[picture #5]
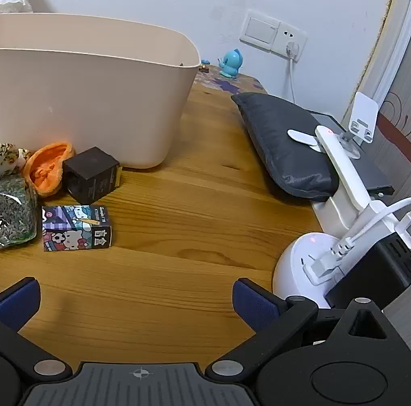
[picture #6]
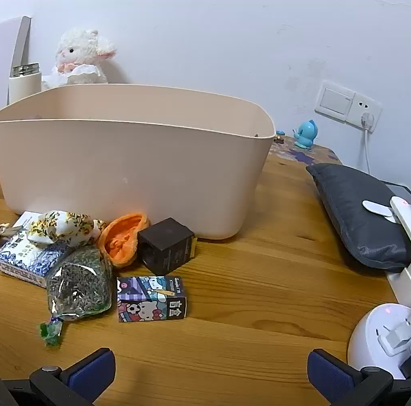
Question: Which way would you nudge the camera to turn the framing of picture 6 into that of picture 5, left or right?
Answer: right

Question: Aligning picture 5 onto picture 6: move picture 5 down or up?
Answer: down

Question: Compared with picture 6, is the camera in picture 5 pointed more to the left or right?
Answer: right

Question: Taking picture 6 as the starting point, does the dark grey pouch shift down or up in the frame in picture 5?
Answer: up

